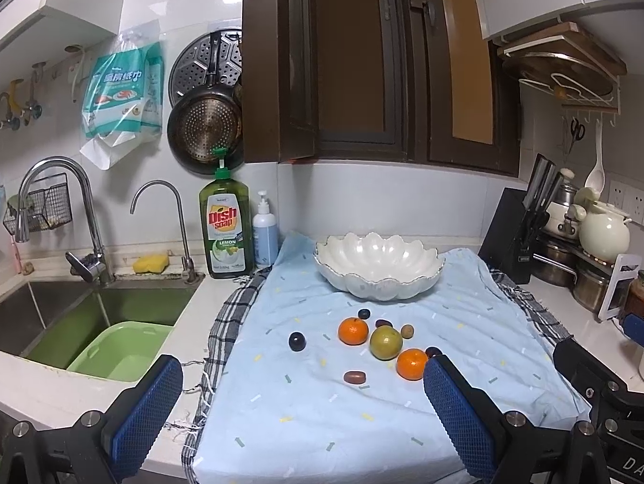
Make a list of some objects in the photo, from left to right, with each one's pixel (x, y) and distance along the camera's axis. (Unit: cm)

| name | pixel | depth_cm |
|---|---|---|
| green plastic basin | [124, 351] | 67.9 |
| yellow sponge | [156, 264] | 70.9 |
| black frying pan | [208, 118] | 57.6 |
| green dish soap bottle | [224, 204] | 59.5 |
| white pump bottle | [265, 231] | 66.6 |
| white scalloped bowl | [373, 267] | 68.7 |
| green round fruit | [386, 342] | 38.8 |
| black knife block | [501, 249] | 63.0 |

